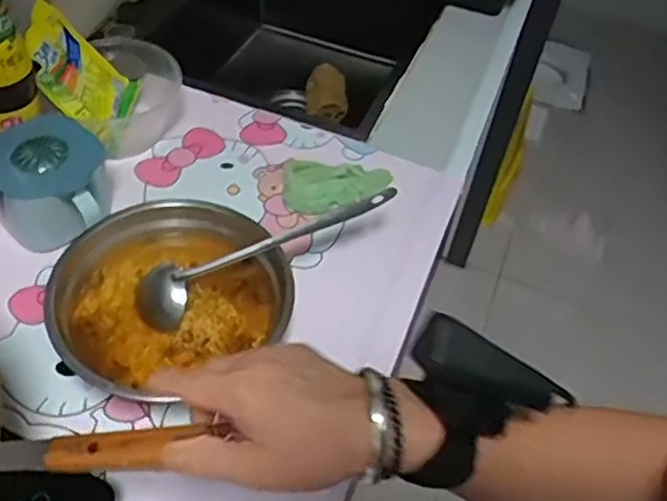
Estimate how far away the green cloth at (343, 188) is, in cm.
78.8
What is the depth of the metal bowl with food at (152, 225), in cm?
64.4
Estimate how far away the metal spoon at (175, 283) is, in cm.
66.7
